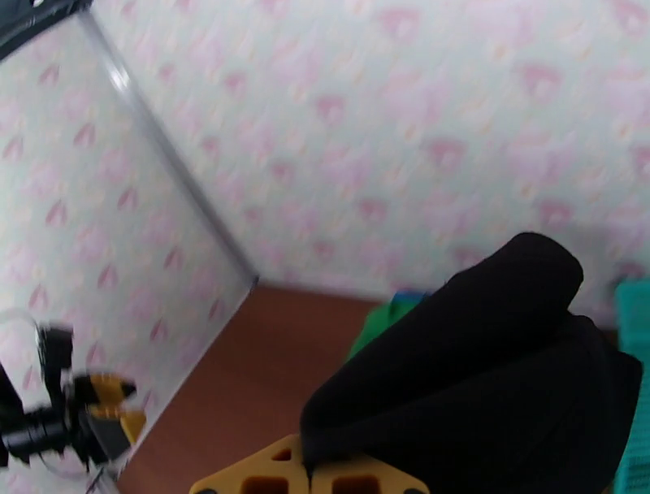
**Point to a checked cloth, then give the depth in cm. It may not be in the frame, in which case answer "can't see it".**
can't see it

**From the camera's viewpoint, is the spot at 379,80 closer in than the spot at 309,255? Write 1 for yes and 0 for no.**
1

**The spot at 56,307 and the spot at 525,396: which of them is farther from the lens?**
spot at 56,307

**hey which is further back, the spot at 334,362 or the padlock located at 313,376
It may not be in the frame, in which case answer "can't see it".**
can't see it

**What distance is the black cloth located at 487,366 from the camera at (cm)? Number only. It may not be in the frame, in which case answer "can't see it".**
10.1

